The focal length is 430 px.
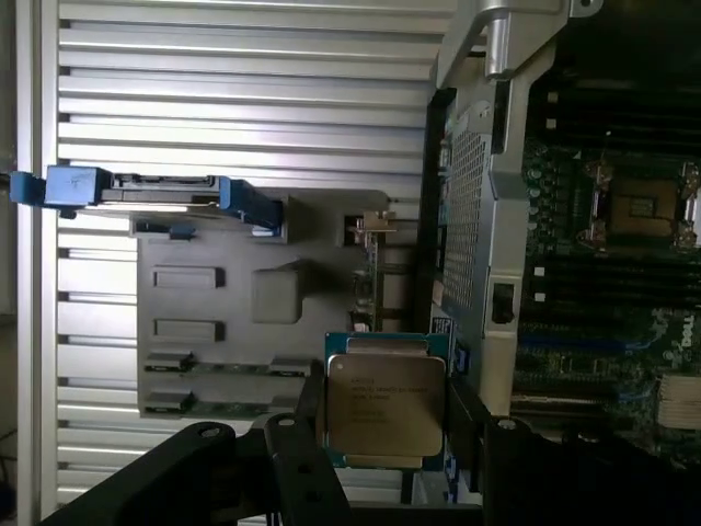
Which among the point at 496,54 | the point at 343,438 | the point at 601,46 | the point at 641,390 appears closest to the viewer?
the point at 343,438

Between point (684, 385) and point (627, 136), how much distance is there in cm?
21.1

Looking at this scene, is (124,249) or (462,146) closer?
(462,146)

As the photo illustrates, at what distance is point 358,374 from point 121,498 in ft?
0.270

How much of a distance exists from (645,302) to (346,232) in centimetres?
25.5

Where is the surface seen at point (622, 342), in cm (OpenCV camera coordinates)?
(22.9, 6.2, 35.8)

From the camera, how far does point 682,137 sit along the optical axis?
13.63 inches

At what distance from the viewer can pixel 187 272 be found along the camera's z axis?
36.7 centimetres

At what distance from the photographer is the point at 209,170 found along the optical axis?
377mm

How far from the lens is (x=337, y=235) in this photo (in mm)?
368

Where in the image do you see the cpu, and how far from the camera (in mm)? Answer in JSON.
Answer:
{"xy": [383, 406], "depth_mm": 144}

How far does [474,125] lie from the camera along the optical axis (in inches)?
8.89

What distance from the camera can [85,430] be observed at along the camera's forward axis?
1.301ft

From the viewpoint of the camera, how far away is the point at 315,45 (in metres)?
0.367

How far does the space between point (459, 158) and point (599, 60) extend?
0.400ft

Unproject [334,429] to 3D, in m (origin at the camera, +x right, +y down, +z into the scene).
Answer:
(-0.005, 0.055, 0.146)

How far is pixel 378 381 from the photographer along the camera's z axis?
14.3 cm

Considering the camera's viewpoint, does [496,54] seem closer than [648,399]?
Yes
